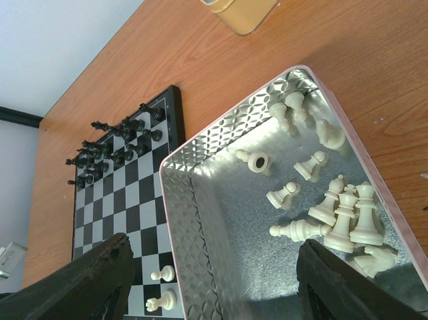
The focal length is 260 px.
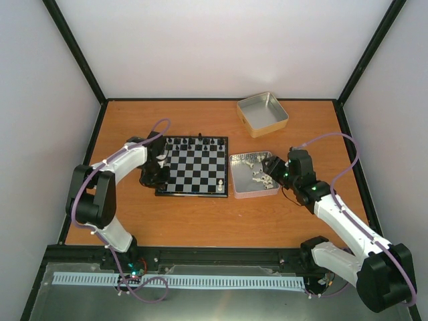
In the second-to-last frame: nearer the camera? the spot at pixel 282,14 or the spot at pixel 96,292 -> The spot at pixel 96,292 is in front.
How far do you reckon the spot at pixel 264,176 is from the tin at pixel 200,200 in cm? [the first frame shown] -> It comes to 8.1 cm.
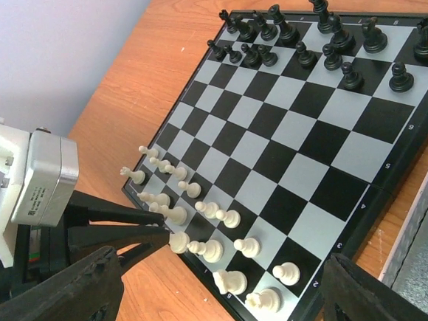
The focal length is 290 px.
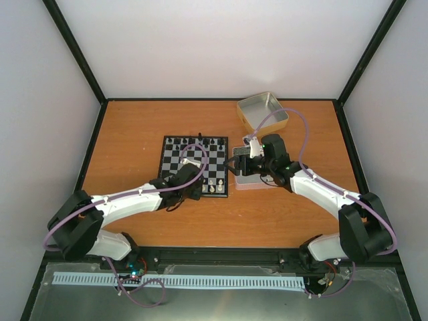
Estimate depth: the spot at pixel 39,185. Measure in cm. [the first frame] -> Its depth is about 66.9 cm.
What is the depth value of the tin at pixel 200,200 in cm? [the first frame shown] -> It's roughly 28.4 cm from the lens.
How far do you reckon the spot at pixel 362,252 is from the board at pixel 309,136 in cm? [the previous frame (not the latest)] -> roughly 9.9 cm
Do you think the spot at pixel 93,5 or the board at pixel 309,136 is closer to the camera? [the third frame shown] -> The board at pixel 309,136 sits closer.
